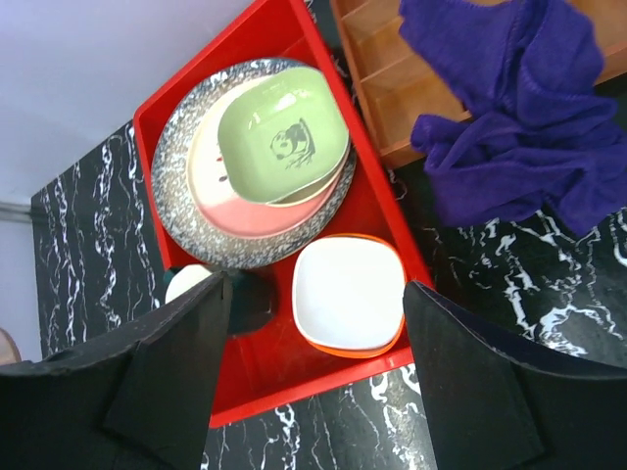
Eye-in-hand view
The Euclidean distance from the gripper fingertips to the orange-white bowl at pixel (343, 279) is 21 centimeters.
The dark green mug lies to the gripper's left.
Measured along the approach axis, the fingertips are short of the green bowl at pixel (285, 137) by 30 centimeters.
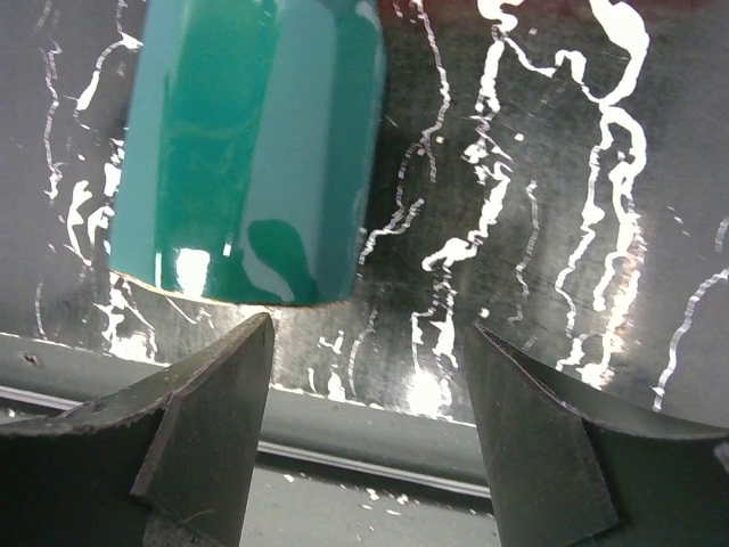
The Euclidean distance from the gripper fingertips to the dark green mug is 7 centimeters.
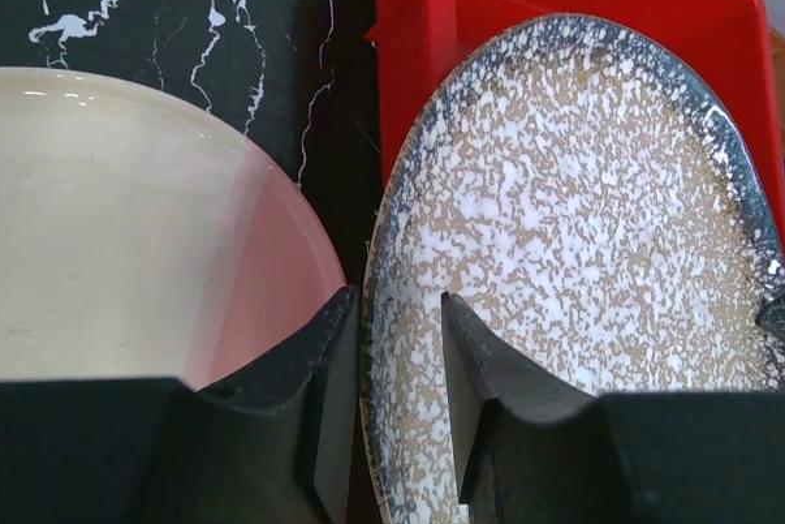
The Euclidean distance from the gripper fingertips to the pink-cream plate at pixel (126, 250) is 12 centimeters.
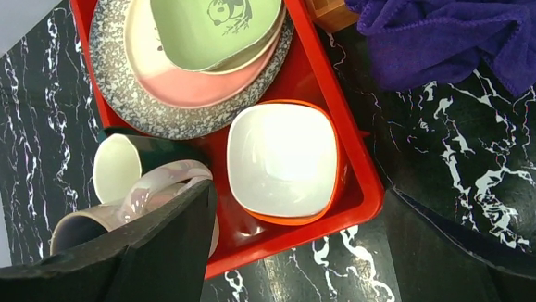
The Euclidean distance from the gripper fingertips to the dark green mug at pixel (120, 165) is 29 centimeters.
